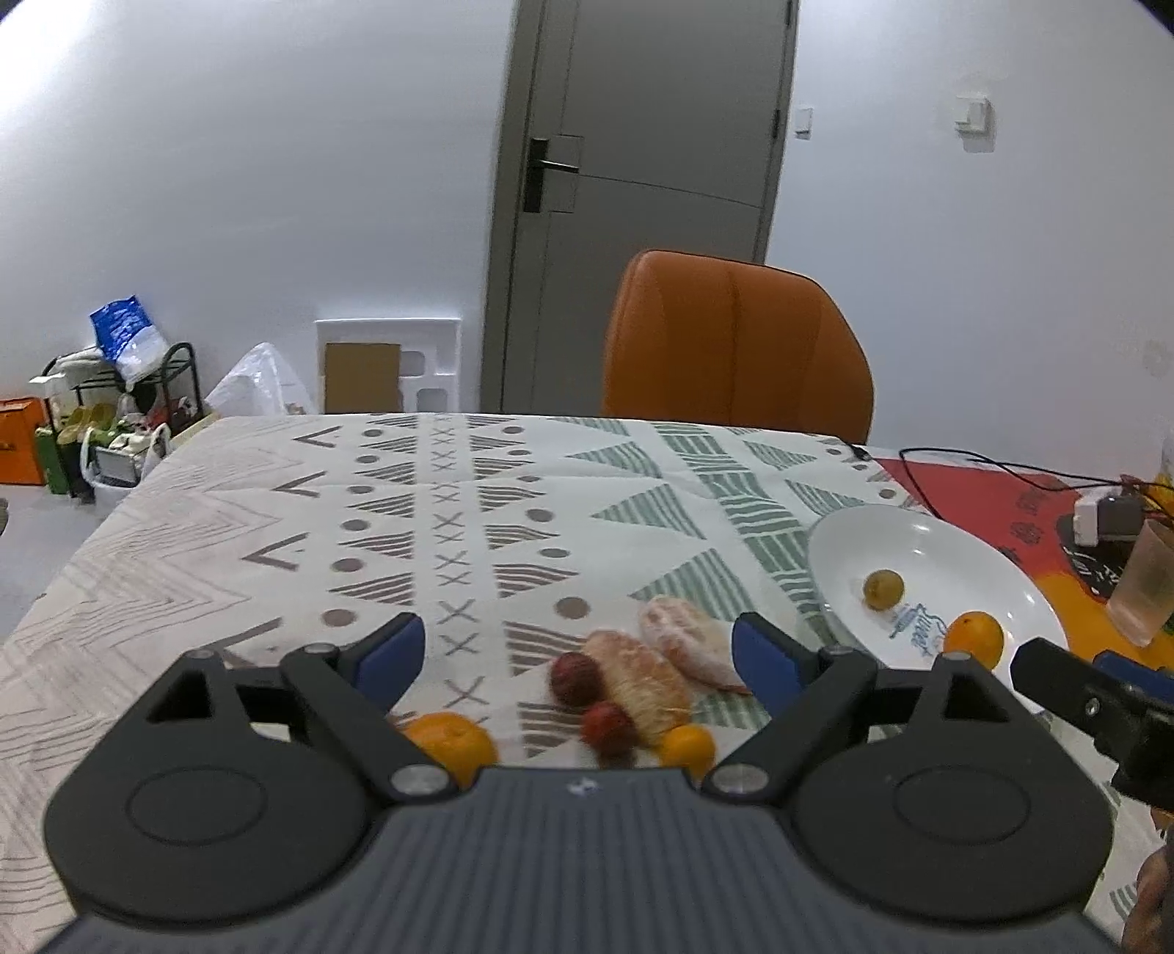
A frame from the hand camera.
[request] How wide is the red fruit @ 577,680 where the fingers would close on it?
a: 24 mm
b: 12 mm
[reply] a
